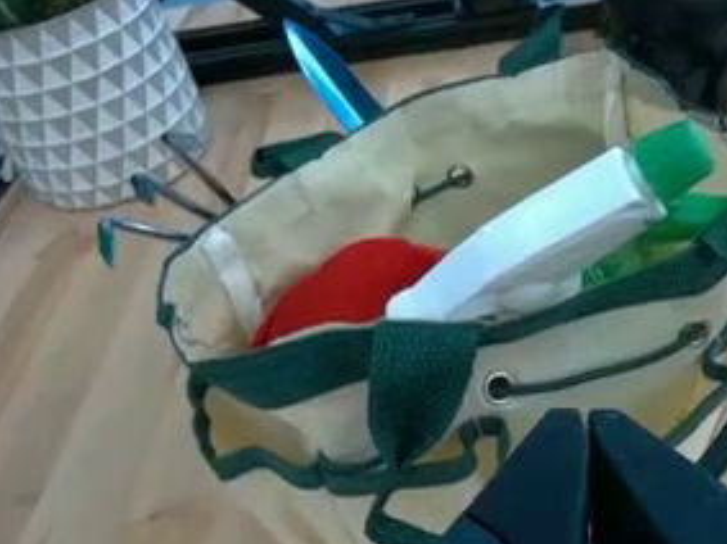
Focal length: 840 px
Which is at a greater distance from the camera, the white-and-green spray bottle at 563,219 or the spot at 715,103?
The spot at 715,103.
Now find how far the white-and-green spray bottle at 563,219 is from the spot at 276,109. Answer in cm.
51.0 centimeters.
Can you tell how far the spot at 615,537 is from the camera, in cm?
8.1 centimeters.
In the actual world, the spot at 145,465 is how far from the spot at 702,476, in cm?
35.7 centimeters.
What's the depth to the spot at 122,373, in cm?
46.0 centimeters.
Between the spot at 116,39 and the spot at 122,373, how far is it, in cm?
21.5 centimeters.
